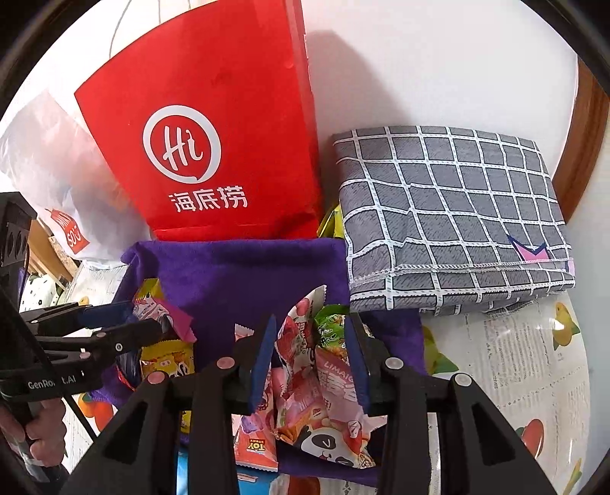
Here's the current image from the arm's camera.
(1) Depth reading at the green packet near 332,328?
[a] 4 inches [b] 6 inches
Solution: [b]
(2) How much distance separates the camera from the panda packet near 336,446?
[a] 4 inches [b] 6 inches
Solution: [a]
(3) camera to the checked grey cloth near 450,213 distance pls
[a] 39 inches [b] 18 inches [c] 4 inches [d] 8 inches
Solution: [d]
(4) What is the depth value of pixel 373,272?
[a] 7 inches [b] 12 inches
Solution: [a]
(5) Judging by depth only, is pixel 194,249 nearer to the viewer than pixel 329,368?
[a] Yes [b] No
Solution: [b]
(6) I want to know how far pixel 427,153 is from the camera.
[a] 9 inches [b] 21 inches [c] 45 inches
Solution: [a]
